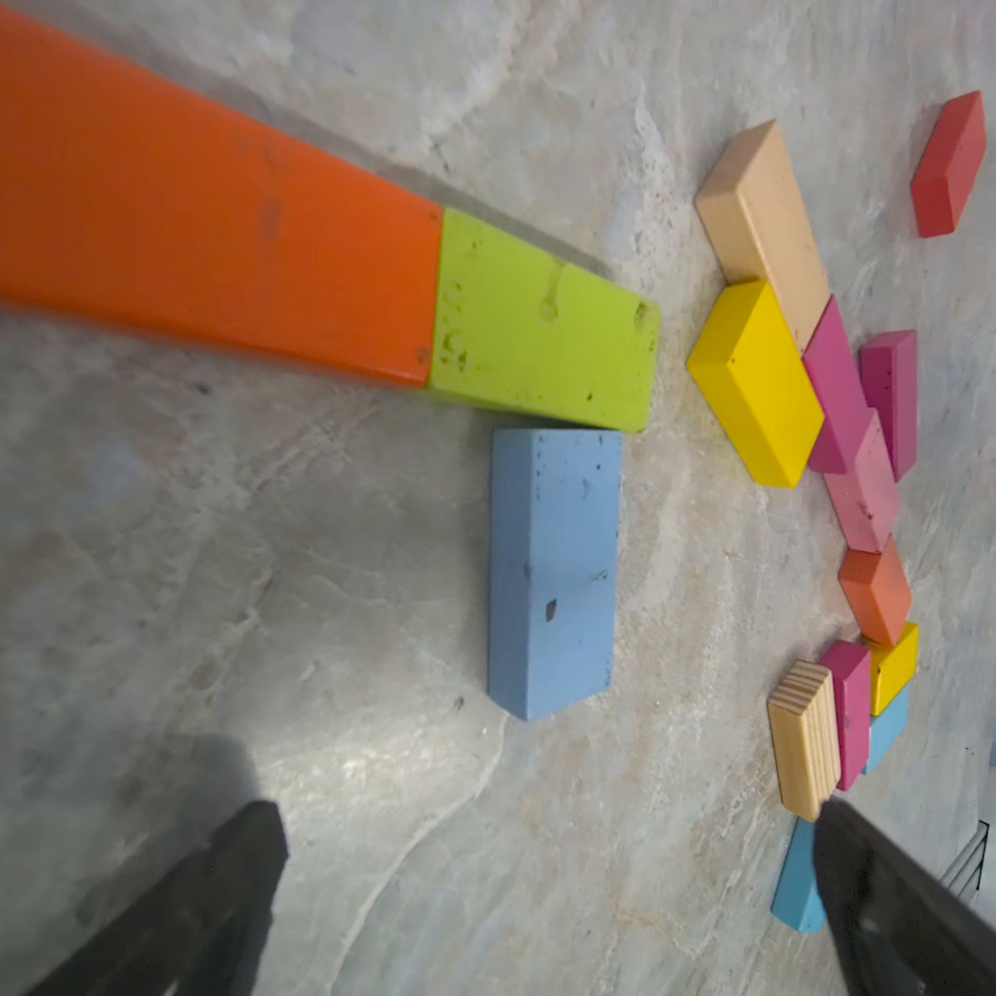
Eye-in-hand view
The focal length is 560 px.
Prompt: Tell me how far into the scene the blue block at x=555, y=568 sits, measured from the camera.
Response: 11.9 centimeters.

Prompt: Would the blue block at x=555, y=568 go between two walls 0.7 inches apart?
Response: No.

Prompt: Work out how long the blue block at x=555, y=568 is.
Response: 5.9 centimeters.

